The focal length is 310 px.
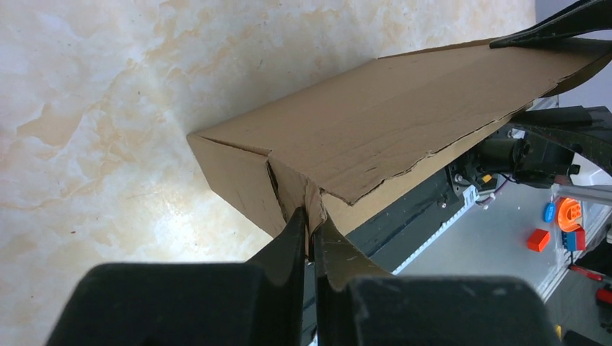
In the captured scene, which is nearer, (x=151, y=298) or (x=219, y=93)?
(x=151, y=298)

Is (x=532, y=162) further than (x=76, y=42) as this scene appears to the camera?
Yes

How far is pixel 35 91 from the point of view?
0.236 metres

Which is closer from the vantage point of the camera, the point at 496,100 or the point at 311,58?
the point at 496,100

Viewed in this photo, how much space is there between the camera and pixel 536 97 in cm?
16.1

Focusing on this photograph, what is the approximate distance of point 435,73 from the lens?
0.774 ft

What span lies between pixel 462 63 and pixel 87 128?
0.308 m

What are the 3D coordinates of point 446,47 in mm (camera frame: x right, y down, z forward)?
(137, -127, 314)

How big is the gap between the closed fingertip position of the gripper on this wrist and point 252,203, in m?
0.068

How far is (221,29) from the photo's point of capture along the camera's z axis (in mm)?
300

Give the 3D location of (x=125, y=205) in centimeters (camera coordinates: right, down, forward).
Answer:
(-16.8, 2.9, 28.0)

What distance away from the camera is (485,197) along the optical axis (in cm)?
59.1

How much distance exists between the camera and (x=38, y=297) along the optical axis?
25.7cm

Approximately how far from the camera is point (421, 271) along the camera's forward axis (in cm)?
52.6

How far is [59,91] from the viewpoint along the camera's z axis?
0.798 ft

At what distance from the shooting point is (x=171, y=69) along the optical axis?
0.283 metres

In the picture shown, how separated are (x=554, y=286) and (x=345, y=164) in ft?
3.433

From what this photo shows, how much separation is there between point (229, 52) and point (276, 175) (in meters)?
0.204

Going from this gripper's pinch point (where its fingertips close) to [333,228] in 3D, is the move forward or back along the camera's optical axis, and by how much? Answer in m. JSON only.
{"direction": "back", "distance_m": 0.039}

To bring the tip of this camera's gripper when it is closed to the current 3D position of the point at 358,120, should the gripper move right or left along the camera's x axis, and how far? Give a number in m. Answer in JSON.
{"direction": "right", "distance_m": 0.027}

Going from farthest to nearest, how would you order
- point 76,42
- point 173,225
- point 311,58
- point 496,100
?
point 311,58, point 173,225, point 76,42, point 496,100

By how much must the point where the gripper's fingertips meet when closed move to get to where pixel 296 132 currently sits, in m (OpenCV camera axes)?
(-0.009, -0.043, 0.037)

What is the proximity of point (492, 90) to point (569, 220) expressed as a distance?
848 mm

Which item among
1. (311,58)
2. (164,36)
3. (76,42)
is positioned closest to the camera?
(76,42)

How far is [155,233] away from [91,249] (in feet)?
0.171

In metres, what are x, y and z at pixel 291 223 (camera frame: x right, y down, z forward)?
(-0.007, 0.019, 0.117)

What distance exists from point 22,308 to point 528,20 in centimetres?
84.4
